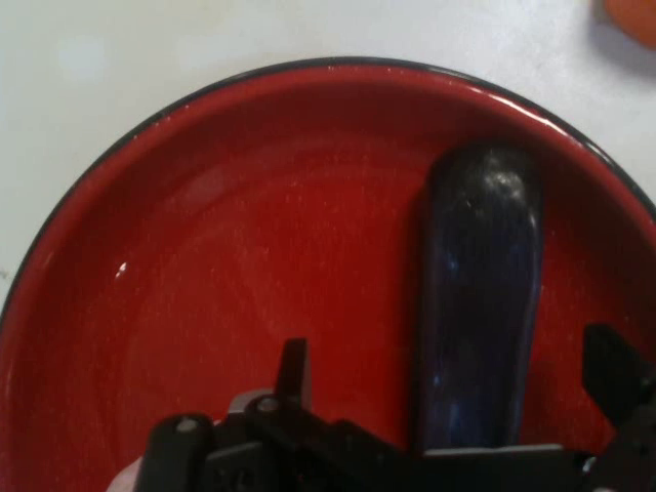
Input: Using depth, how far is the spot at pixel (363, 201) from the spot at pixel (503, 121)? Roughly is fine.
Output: 6 cm
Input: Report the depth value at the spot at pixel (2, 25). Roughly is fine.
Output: 25 cm
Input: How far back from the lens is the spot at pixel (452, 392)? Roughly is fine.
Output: 20 cm
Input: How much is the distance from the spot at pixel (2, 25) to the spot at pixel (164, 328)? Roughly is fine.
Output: 14 cm
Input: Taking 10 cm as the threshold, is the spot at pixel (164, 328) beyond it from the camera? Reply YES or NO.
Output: YES
